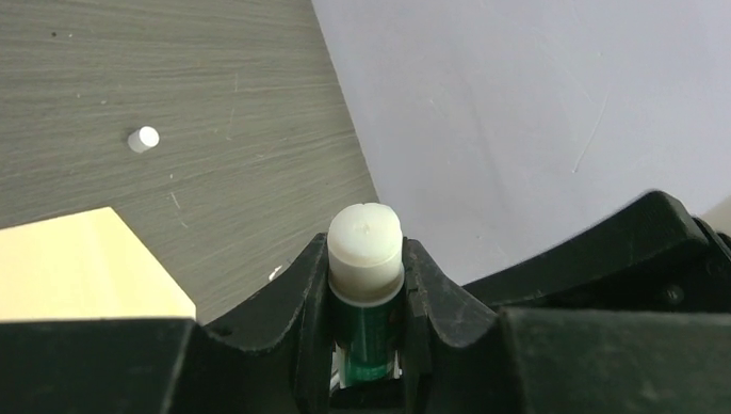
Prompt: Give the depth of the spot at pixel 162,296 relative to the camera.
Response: I'd say 43 centimeters.

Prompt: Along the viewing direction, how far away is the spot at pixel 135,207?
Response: 43 centimeters.

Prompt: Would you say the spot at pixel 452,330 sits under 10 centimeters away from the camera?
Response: yes

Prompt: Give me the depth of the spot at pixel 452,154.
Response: It's about 74 centimeters away.

